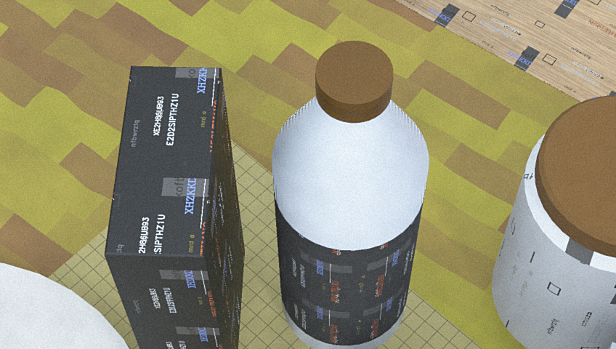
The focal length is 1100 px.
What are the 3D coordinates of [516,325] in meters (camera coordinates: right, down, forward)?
(0.109, 0.078, 0.572)

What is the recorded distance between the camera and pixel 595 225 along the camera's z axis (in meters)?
0.469

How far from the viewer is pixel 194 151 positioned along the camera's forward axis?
0.445m

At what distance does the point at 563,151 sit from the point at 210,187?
6.36 inches

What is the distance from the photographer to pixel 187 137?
0.448 meters

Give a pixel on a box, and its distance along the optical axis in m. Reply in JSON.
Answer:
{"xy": [177, 212], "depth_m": 0.430}

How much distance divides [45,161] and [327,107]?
0.914 ft

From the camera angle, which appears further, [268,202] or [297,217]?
[268,202]

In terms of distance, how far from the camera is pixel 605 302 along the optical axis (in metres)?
0.506

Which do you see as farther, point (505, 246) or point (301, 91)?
point (301, 91)

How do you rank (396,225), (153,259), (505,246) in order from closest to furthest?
(153,259)
(396,225)
(505,246)

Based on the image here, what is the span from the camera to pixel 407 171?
457mm

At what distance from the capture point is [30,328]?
58.2 cm

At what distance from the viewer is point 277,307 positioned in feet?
1.965

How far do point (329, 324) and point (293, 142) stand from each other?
0.128 m

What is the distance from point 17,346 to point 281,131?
20.6cm

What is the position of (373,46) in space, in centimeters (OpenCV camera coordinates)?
(2.6, -5.0, 42.7)

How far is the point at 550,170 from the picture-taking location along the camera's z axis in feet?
1.587
